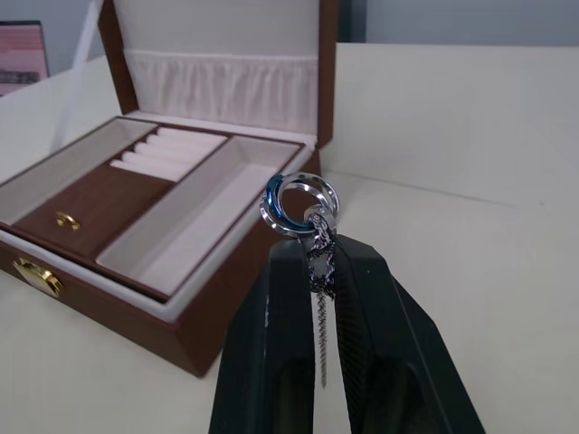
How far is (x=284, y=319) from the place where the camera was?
0.205 feet

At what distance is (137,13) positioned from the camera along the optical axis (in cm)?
32.1

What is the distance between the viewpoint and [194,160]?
0.920 ft

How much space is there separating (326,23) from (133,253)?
7.41 inches

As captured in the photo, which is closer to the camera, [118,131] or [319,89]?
[319,89]

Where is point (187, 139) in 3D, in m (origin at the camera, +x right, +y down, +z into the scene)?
(-0.088, -0.067, 0.309)

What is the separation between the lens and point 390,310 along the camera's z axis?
2.57 inches

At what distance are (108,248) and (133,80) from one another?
0.739ft

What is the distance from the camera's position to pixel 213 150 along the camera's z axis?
0.919ft

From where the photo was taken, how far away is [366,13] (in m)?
0.813

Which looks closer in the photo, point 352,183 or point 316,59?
point 316,59

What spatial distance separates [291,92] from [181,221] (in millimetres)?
138

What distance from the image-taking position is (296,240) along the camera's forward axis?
8.6 centimetres

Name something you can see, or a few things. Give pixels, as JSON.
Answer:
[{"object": "ring pendant", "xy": [300, 202]}]

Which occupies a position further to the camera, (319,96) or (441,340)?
(319,96)

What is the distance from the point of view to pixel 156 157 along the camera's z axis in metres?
0.290

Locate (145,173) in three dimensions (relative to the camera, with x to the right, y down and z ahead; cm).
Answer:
(-10.8, -3.2, 26.7)

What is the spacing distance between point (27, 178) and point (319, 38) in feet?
0.849
